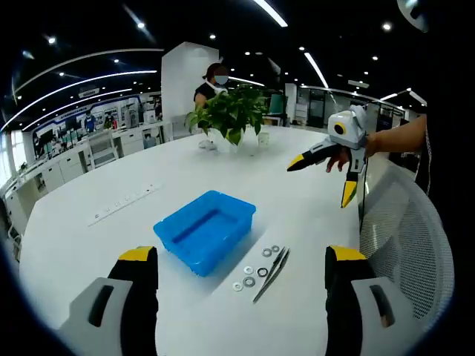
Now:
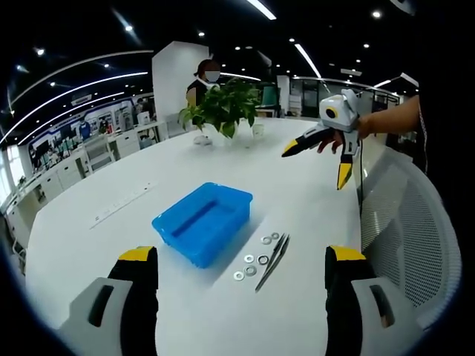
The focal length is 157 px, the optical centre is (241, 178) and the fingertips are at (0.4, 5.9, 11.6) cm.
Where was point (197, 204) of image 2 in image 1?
[200, 211]
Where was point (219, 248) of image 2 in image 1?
[219, 258]
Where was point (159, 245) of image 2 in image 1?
[159, 247]
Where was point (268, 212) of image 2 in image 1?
[269, 225]
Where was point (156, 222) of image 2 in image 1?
[157, 227]
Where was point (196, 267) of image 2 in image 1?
[195, 275]
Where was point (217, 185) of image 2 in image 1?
[220, 194]
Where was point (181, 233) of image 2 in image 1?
[182, 240]
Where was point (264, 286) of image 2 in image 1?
[262, 298]
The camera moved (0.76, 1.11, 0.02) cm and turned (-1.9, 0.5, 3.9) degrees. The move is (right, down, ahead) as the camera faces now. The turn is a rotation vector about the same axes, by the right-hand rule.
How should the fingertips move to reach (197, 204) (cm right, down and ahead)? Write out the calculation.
Match in image 1: (200, 211)
Lens distortion: small
With the camera's turn undone = (200, 211) rotated by (1.9, -0.5, -3.9) degrees = (201, 208)
Disparity in x = 201 - 197 = 4 px, too small to triangulate
Depth ≈ 33.6 cm
Right of the camera ≈ -9.7 cm
Down from the camera ≈ 5.8 cm
Offset = (right, down, depth) - fingertips = (-9.7, 5.8, 33.6) - (0.4, 5.9, 11.6) = (-10.1, -0.1, 22.0) cm
Would the fingertips close on that exact spot? no
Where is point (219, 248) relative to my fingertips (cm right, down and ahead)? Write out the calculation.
Match in image 1: (219, 258)
Lens distortion: small
With the camera's turn undone = (219, 258) rotated by (1.9, -0.5, -3.9) degrees = (223, 253)
Disparity in y = 253 - 248 = 5 px, too small to triangulate
Depth ≈ 24.2 cm
Right of the camera ≈ -3.7 cm
Down from the camera ≈ 11.8 cm
Offset = (right, down, depth) - fingertips = (-3.7, 11.8, 24.2) - (0.4, 5.9, 11.6) = (-4.1, 5.9, 12.6) cm
Would the fingertips close on that exact spot? no
